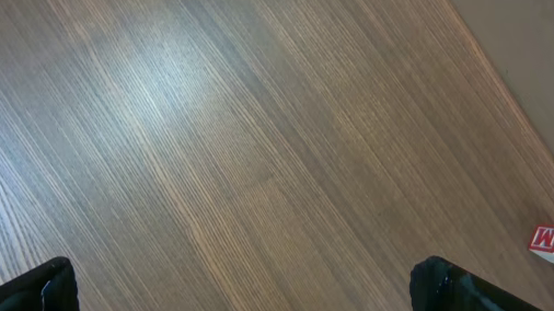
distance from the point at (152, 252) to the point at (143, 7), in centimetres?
24.6 centimetres

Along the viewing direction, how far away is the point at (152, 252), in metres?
0.325 metres

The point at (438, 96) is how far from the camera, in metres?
0.404 metres

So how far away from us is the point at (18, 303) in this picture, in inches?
2.7 inches

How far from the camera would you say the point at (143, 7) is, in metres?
0.353 metres

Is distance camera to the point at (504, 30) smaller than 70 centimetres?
yes

